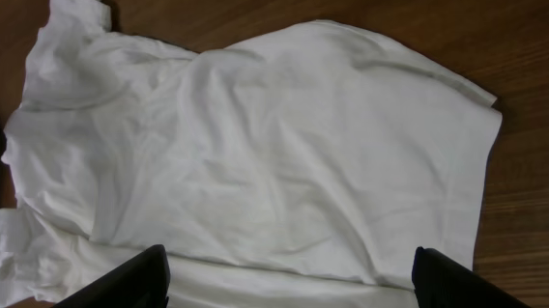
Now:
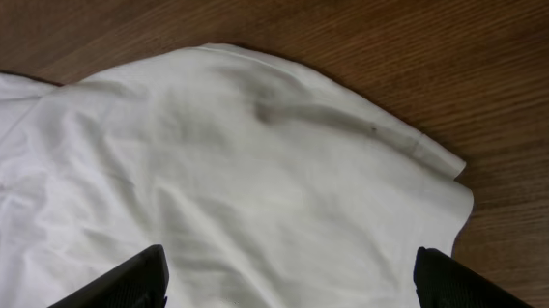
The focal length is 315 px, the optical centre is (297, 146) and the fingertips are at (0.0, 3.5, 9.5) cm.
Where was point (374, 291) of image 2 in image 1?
[427, 195]
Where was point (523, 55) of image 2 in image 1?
[537, 26]
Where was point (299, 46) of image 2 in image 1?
[379, 23]
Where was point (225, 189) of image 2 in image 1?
[319, 123]
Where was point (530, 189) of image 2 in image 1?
[544, 117]
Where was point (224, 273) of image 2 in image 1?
[310, 187]
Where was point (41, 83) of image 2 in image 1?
[189, 50]
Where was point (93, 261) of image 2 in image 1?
[206, 183]
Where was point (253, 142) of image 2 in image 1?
[344, 86]
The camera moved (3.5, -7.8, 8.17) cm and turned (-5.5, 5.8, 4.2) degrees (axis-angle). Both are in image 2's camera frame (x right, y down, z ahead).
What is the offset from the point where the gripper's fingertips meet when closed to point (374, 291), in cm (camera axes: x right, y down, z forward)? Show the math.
Same point in image 1: (427, 195)
Lens distortion: small
Without the rotation = (427, 195) rotated by (5.5, -5.8, -4.2) degrees = (392, 155)
Shift in y = 155 - 291 = -136 px
Pixels from centre = 155 - 146 = 9 px
Depth = (focal length * move down - pixels from centre * move ahead) / shift = (315 * (-7.8) - 9 * 8.17) / (-136) = (-2457 - 73.53) / (-136) = -2530.53 / (-136) = 18.6 cm
Right of the camera = (x - centre x) * depth / focal length = (374 - 297) * 18.6 / 315 = 4.5 cm
Down from the camera = (y - centre y) * depth / focal length = (291 - 146) * 18.6 / 315 = 8.6 cm
From the fingertips = (right, down, depth) - fingertips = (4.5, 8.6, 18.6) - (0.0, 3.5, 9.5) = (4.5, 5.1, 9.1) cm
Between the fingers? no
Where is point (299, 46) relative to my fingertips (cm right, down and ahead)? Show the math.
Same point in image 1: (379, 23)
Lens distortion: small
Without the rotation = (379, 23) rotated by (5.5, -5.8, -4.2) degrees = (338, -15)
Shift in y = -15 - 46 = -61 px
Pixels from centre = -15 - 146 = -161 px
Depth = (focal length * move down - pixels from centre * move ahead) / shift = (315 * (-7.8) - (-161) * 8.17) / (-61) = (-2457 - (-1315.37)) / (-61) = -1141.63 / (-61) = 18.7 cm
Right of the camera = (x - centre x) * depth / focal length = (299 - 297) * 18.7 / 315 = 0.1 cm
Down from the camera = (y - centre y) * depth / focal length = (46 - 146) * 18.7 / 315 = -5.9 cm
From the fingertips = (right, down, depth) - fingertips = (0.1, -5.9, 18.7) - (0.0, 3.5, 9.5) = (0.1, -9.4, 9.2) cm
Between the fingers? no
